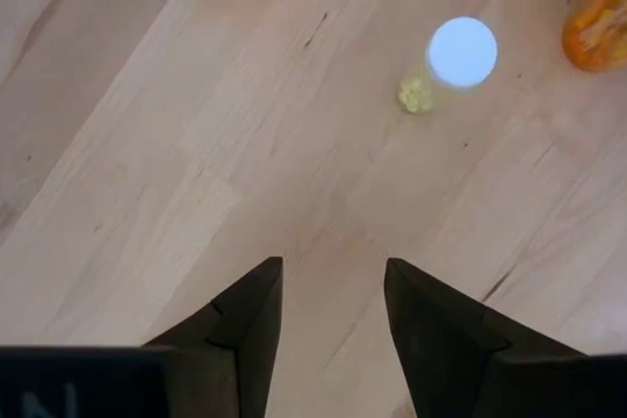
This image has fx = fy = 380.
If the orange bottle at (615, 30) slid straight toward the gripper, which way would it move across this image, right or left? left
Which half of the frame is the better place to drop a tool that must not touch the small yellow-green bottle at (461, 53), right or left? left
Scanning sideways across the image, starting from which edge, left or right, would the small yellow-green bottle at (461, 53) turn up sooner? right
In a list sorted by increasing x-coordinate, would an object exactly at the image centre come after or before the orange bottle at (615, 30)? before
